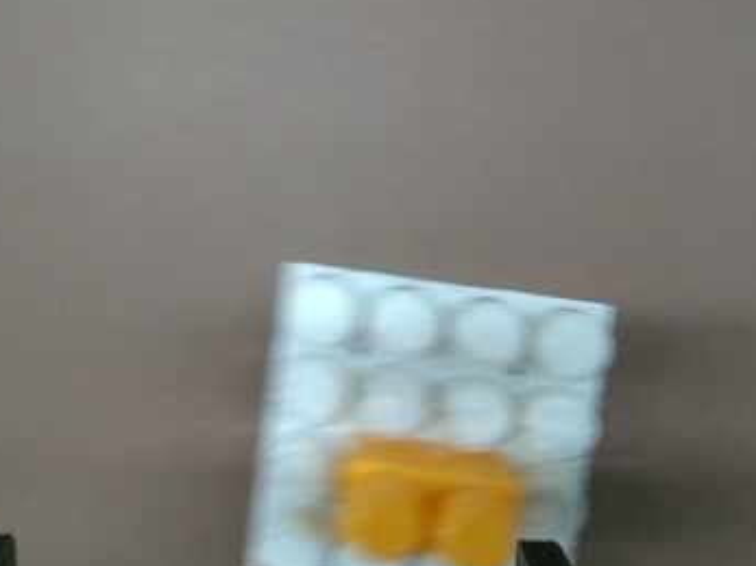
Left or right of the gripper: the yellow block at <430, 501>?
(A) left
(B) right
(B)
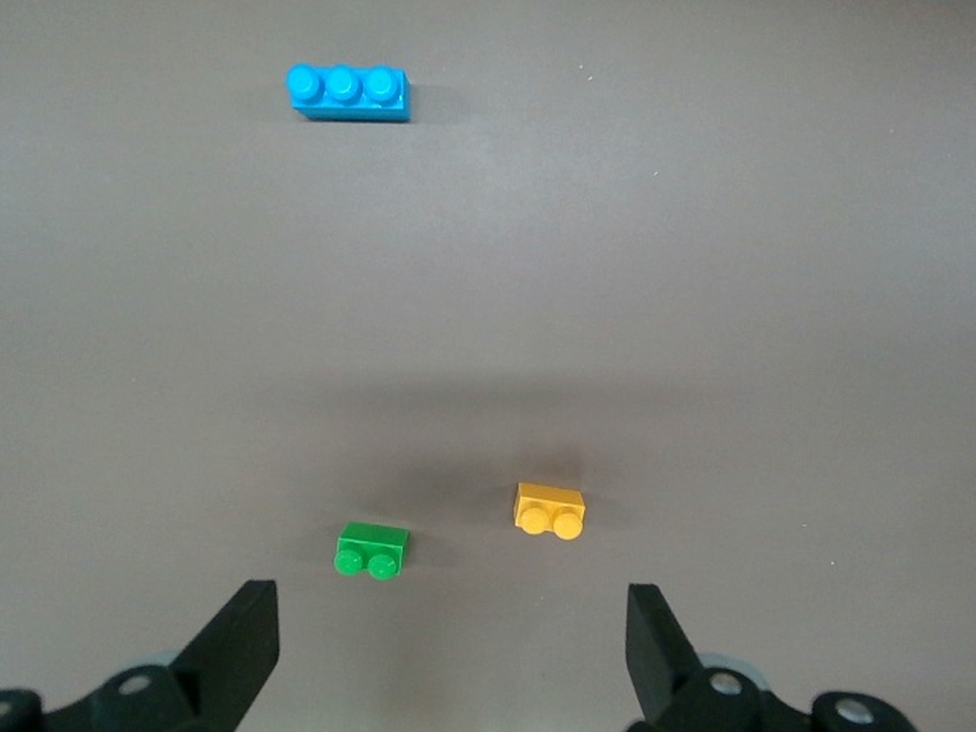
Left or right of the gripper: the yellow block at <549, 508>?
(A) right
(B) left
(A)
